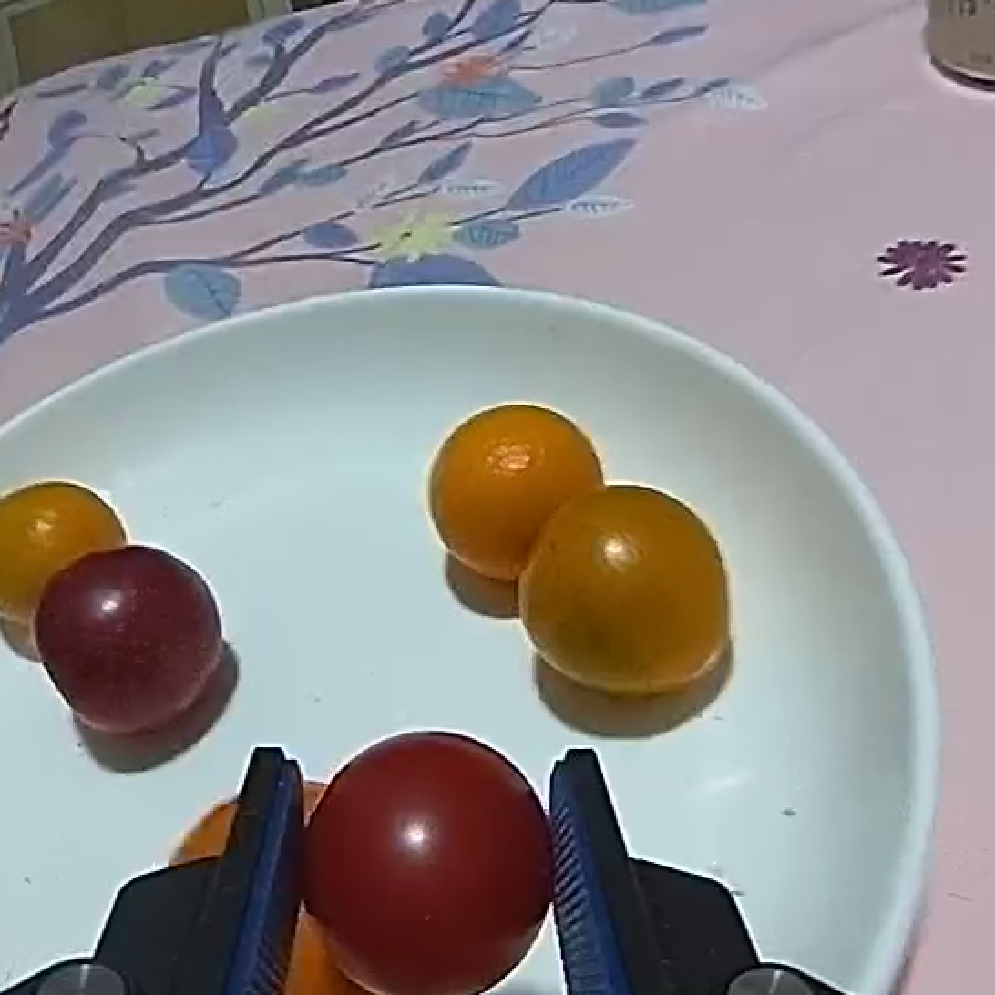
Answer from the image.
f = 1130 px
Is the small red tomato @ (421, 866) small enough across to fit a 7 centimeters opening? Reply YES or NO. YES
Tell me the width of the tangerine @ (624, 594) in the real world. Around 3.6 centimeters across.
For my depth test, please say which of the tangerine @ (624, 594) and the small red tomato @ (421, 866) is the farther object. My answer is the tangerine.
